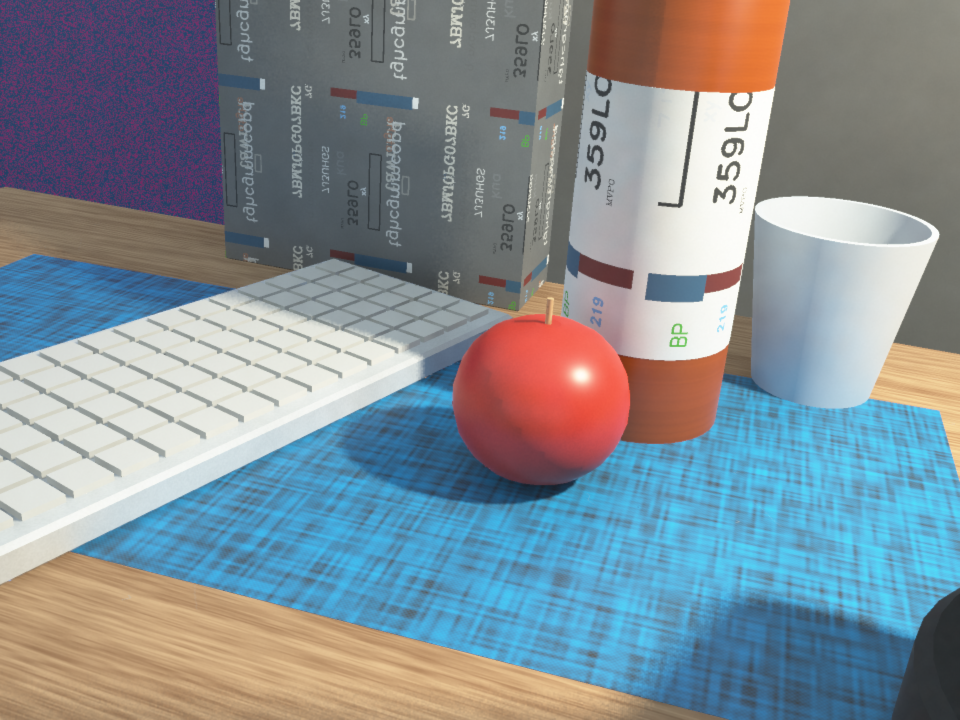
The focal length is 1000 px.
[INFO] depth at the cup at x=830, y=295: 44.8 cm.
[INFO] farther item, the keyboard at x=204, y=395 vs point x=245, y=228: Point x=245, y=228.
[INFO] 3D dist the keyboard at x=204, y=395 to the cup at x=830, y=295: 27.7 cm.
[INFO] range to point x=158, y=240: 64.7 cm.
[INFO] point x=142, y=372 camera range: 43.1 cm.
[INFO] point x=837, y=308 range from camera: 45.0 cm.
